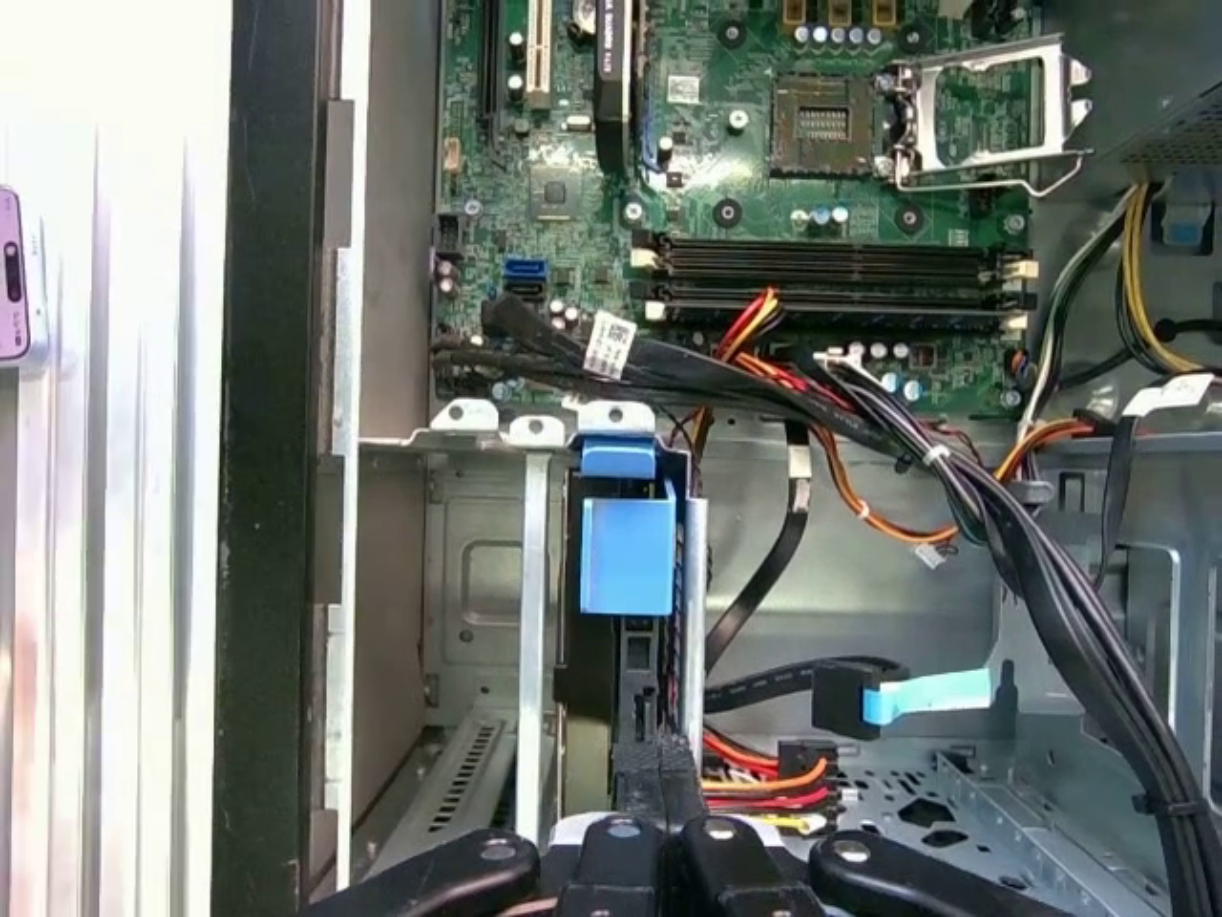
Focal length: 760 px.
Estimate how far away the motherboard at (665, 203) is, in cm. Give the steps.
Real span ~ 24.2 cm
Opposite edges: (438, 200), (1028, 208)
Span in the image = sqrt((1028 - 438)**2 + (208 - 200)**2) = 590 px
Distance from the camera = focal length * real span / span in the image = 760 * 24.2 / 590 = 31.2 cm
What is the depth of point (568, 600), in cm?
17.6
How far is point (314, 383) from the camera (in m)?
0.157
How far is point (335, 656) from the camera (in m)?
0.162
